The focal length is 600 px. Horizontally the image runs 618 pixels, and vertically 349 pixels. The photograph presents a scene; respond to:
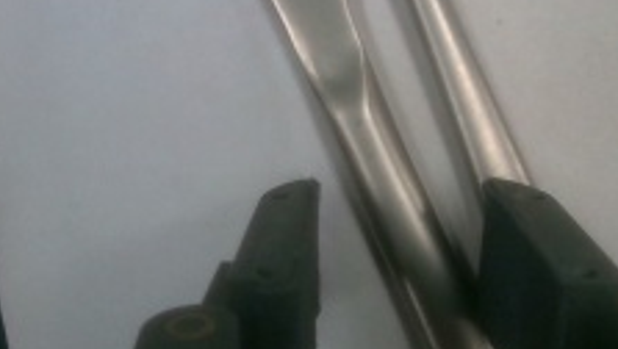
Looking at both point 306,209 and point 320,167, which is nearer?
point 306,209

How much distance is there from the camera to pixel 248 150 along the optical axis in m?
0.113

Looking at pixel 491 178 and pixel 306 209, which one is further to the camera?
pixel 491 178

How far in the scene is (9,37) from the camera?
4.62 inches

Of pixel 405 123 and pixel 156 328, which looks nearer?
pixel 156 328

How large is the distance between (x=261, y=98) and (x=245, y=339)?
56 millimetres

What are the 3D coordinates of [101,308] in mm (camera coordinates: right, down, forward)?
(-38, 25, 114)

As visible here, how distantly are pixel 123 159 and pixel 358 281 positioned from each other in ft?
0.162

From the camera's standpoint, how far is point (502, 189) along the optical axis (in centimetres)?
8.8

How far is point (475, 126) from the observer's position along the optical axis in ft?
0.360

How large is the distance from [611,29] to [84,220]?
0.105m

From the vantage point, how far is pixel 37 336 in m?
0.114

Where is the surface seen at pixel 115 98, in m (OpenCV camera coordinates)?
(-0.036, -0.014, 0.115)

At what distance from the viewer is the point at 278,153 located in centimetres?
11.3

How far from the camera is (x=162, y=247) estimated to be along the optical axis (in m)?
0.113

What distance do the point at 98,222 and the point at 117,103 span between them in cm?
2.2

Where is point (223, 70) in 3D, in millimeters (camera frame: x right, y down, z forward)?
(-16, -19, 114)

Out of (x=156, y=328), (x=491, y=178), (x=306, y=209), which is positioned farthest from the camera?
(x=491, y=178)

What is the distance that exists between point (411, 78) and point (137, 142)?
52mm

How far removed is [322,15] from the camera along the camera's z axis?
11.3 cm

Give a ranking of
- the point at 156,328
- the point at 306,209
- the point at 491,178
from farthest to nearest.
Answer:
the point at 491,178 → the point at 306,209 → the point at 156,328

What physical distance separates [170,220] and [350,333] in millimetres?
39

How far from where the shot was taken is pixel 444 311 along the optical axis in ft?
0.333
